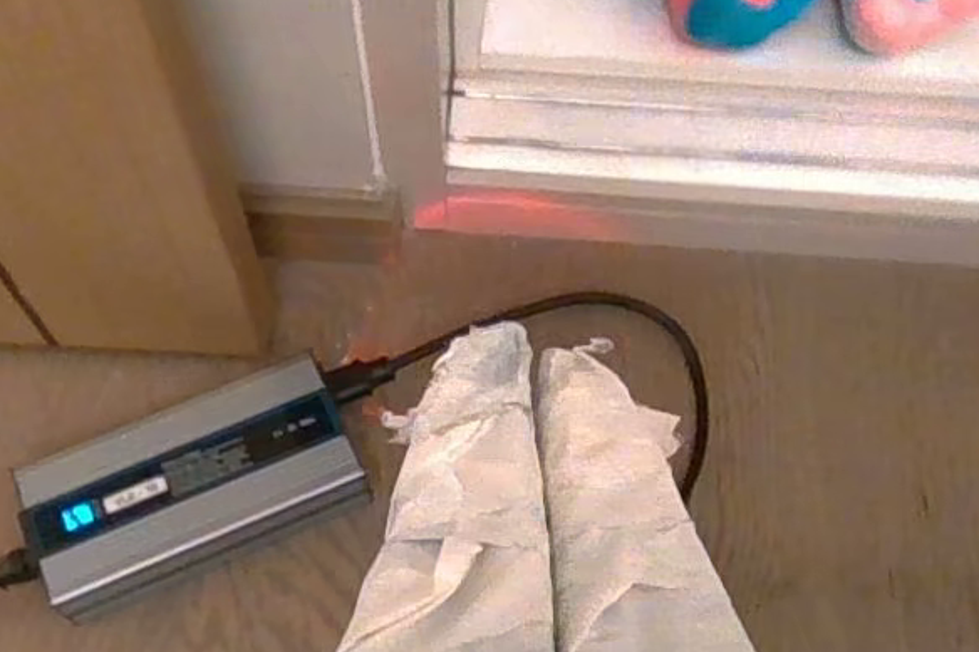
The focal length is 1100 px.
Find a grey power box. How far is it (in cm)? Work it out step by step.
Pixel: (233, 465)
Edge pixels: (30, 552), (339, 422)
Apparent size = √((339 − 30)² + (552 − 422)²) = 335 px
True size ≈ 21.8 cm
Depth = focal length × true size ÷ apparent size = 1100 × 21.8 ÷ 335 = 71.6 cm
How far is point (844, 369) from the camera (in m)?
0.80
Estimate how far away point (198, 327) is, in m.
0.77
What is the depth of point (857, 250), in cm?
83.4
